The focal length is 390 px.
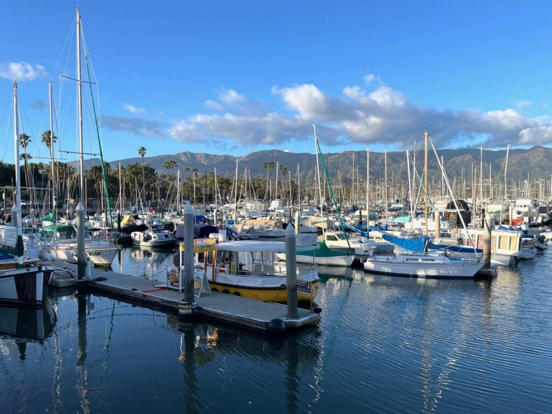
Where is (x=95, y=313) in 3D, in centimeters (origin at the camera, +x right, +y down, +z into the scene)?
(-882, 521, 1905)

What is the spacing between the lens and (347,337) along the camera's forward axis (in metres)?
15.6

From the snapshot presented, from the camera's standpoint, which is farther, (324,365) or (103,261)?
(103,261)

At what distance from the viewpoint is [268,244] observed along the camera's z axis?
19.4m

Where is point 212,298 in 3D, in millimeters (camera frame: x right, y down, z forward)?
(-3023, 4361, 18578)

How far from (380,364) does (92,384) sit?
29.6ft

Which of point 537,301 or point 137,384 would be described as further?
point 537,301

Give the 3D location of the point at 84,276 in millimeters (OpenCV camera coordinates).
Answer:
(-11475, 4160, 23375)

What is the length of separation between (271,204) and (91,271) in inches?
2197

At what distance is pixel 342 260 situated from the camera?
3250 centimetres

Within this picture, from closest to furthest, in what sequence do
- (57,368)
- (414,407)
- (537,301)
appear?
1. (414,407)
2. (57,368)
3. (537,301)

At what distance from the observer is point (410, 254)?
2897 cm

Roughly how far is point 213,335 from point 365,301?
9.45 m

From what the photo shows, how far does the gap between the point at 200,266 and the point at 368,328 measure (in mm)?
8750

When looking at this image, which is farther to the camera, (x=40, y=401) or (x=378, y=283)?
(x=378, y=283)

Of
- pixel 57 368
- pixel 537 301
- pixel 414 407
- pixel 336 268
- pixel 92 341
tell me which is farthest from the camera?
pixel 336 268

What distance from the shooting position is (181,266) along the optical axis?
19.7m

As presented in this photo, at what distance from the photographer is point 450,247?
104 feet

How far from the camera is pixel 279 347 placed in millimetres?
14445

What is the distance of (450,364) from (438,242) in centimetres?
2524

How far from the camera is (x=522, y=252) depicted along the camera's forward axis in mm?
35625

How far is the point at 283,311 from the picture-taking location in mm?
16688

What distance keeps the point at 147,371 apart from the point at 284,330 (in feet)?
17.0
